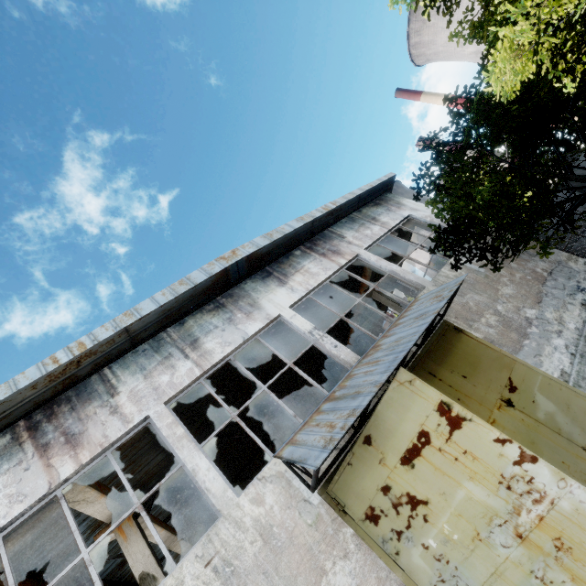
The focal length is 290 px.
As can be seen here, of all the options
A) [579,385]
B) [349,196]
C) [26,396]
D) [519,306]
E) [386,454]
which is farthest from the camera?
[349,196]

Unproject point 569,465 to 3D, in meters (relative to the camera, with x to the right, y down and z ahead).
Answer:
(5.42, 3.38, 5.73)

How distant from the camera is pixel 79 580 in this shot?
1054 centimetres

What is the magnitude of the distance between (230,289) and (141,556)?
710 centimetres

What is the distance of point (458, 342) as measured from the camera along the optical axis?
7855mm

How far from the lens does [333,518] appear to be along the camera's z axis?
5125mm

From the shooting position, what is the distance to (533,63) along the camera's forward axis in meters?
6.59

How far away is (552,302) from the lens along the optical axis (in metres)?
9.02

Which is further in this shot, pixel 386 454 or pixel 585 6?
pixel 585 6

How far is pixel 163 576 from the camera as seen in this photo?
6.91 m

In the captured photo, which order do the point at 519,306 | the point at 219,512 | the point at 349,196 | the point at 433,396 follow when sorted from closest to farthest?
the point at 433,396, the point at 219,512, the point at 519,306, the point at 349,196

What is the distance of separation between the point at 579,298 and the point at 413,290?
7.44 metres

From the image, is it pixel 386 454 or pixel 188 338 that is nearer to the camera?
pixel 386 454

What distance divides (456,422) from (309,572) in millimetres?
3321

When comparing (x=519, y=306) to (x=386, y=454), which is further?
(x=519, y=306)

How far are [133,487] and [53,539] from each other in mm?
2352

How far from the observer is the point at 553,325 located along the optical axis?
27.4 feet

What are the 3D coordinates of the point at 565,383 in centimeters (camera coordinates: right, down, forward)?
(652, 216, 702)

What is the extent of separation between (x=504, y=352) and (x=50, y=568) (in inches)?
600

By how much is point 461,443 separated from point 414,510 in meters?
1.37

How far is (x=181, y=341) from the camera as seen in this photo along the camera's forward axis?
787 centimetres

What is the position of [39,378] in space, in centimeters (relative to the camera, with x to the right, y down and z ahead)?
(-543, 184, 628)

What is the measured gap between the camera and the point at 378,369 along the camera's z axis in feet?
19.5
